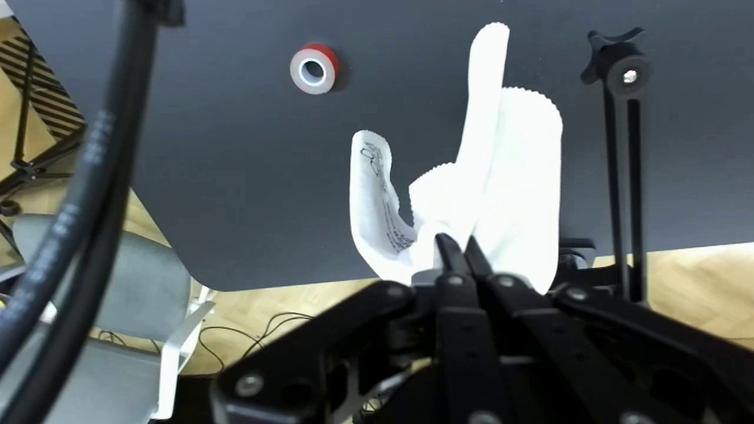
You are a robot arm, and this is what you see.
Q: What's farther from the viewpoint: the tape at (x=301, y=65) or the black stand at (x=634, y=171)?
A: tape
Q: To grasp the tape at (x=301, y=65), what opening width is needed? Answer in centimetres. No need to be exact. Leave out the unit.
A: 5
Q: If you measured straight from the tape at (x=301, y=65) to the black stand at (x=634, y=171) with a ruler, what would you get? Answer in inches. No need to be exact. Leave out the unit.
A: 14
